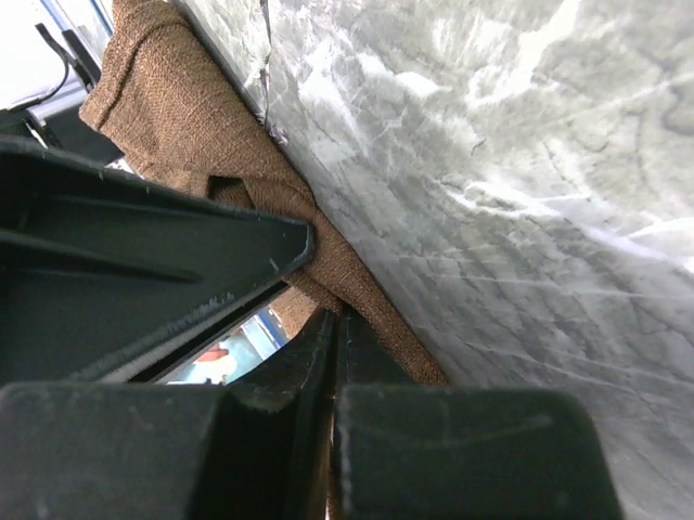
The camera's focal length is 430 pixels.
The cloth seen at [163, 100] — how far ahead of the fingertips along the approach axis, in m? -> 0.041
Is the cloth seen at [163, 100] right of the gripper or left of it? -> left
